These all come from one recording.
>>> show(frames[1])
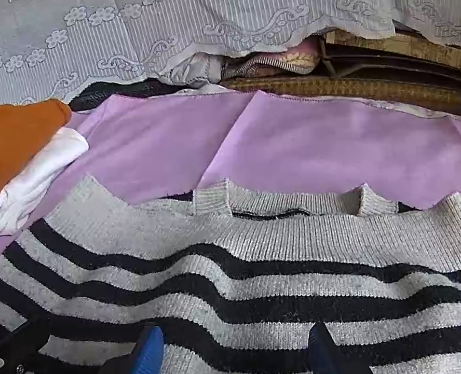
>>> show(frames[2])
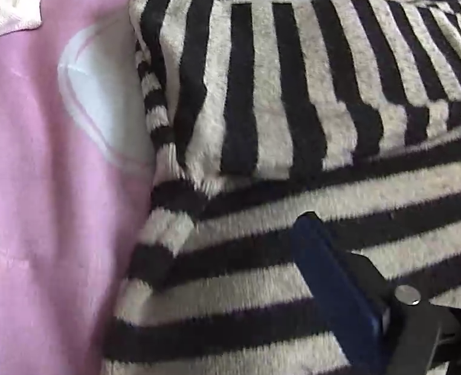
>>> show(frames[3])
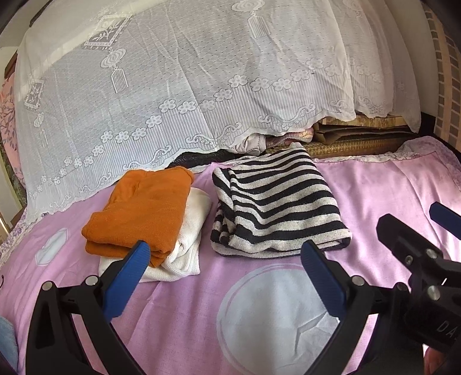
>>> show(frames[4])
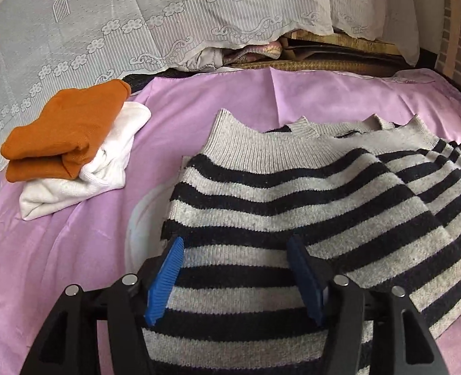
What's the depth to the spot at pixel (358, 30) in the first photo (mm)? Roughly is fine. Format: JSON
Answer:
{"answer_mm": 417}
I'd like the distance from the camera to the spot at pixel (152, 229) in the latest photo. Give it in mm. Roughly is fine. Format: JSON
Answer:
{"answer_mm": 161}
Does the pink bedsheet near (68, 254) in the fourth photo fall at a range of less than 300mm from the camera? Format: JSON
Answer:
{"answer": true}
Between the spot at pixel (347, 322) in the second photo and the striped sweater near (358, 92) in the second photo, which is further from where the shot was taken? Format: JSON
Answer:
{"answer": "striped sweater near (358, 92) in the second photo"}
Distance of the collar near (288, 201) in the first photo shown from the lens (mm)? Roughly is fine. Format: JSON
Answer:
{"answer_mm": 257}
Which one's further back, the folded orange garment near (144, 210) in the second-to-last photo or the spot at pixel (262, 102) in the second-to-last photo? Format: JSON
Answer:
{"answer": "spot at pixel (262, 102) in the second-to-last photo"}
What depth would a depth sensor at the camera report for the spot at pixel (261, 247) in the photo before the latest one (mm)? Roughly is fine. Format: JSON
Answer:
{"answer_mm": 230}
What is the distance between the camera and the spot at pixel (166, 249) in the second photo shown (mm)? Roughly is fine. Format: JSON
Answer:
{"answer_mm": 137}
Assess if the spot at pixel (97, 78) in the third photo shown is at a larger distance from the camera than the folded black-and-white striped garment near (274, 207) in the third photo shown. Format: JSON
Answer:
{"answer": true}
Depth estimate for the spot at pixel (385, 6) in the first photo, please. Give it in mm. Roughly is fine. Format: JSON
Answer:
{"answer_mm": 388}
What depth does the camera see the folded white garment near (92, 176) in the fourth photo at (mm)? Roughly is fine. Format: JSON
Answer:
{"answer_mm": 180}
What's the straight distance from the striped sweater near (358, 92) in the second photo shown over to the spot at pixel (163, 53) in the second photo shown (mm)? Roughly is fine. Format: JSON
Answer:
{"answer_mm": 102}
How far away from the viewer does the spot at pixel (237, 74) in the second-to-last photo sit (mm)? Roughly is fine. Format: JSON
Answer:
{"answer_mm": 446}
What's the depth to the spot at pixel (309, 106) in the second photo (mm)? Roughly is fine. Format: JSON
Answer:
{"answer_mm": 165}
